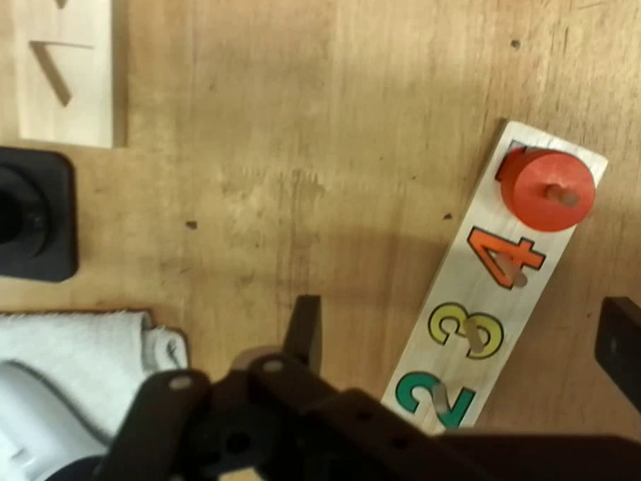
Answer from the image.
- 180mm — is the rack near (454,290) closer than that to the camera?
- No
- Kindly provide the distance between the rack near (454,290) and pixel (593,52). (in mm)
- About 138mm
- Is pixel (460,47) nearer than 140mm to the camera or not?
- No
